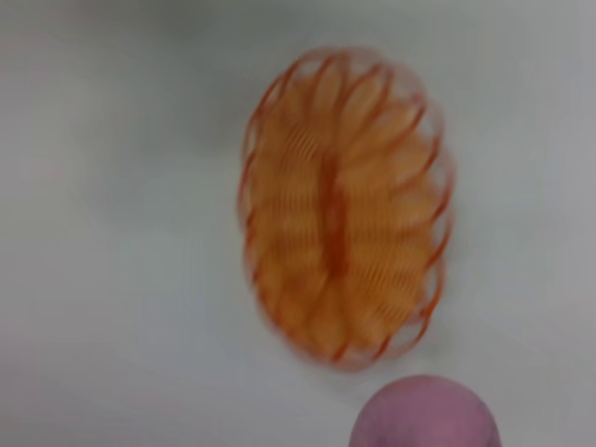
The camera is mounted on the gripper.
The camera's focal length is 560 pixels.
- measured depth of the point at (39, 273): 32.4 centimetres
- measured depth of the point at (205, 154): 35.0 centimetres
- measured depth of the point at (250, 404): 33.8 centimetres
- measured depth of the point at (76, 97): 33.8 centimetres
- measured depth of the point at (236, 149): 35.4 centimetres
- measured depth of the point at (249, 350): 34.2 centimetres
